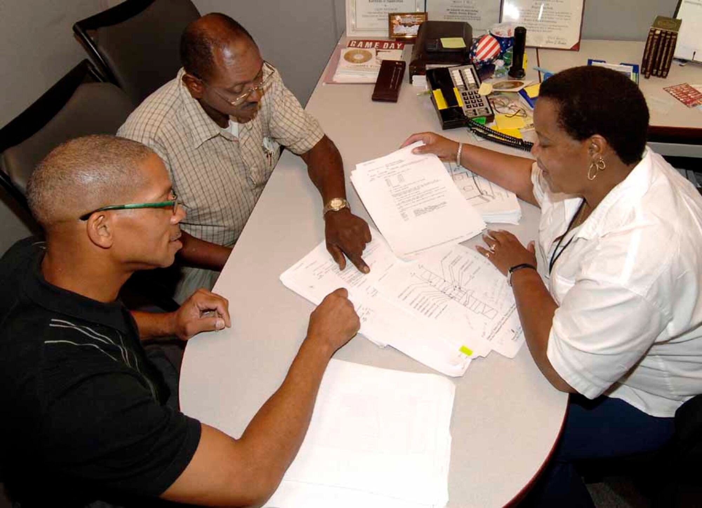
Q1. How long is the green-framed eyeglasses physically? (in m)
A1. 0.14

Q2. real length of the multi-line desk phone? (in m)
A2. 0.27

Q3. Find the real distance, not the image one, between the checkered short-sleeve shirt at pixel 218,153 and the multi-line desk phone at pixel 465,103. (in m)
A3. 0.52

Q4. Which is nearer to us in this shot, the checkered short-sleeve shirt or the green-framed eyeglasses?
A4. green-framed eyeglasses

